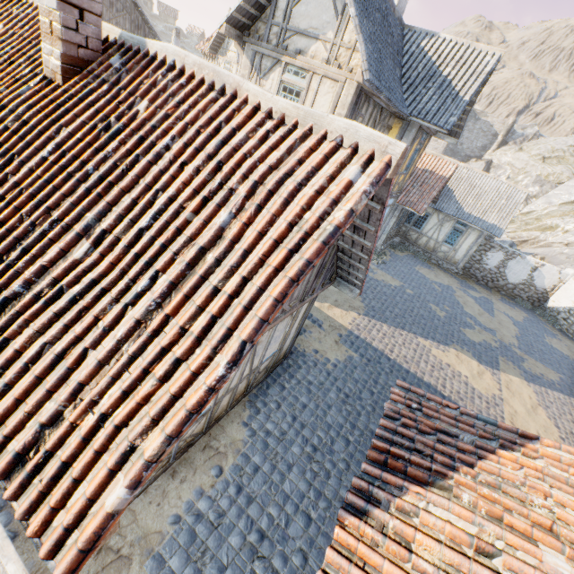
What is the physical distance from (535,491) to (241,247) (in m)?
4.00

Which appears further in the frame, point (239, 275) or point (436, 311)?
point (436, 311)

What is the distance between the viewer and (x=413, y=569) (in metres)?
2.43

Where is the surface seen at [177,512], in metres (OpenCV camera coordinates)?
(-1.83, 3.76, 4.79)

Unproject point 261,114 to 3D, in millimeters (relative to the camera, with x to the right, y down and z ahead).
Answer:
(-294, -1987, 3303)

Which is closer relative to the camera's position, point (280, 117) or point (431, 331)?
point (280, 117)

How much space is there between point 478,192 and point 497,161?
33.5 metres

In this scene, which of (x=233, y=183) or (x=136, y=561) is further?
(x=136, y=561)

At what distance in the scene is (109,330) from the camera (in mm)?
2564

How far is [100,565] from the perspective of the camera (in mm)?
4047

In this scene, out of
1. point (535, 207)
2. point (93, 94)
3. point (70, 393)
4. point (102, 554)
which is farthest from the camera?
point (535, 207)

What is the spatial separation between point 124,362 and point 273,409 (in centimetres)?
519

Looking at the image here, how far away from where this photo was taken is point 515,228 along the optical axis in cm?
3466

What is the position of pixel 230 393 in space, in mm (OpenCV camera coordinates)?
(-1173, 2189, 5910)

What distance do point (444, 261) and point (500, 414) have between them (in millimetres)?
13542

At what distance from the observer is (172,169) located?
3.10 m

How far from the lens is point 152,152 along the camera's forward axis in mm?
3312

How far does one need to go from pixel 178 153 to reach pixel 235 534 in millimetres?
5874

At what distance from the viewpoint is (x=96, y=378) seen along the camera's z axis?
2.45 metres

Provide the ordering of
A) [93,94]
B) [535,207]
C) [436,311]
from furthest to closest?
1. [535,207]
2. [436,311]
3. [93,94]

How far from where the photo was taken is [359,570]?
92.3 inches

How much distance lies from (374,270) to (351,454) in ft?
36.7

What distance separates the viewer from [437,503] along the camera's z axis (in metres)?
2.88
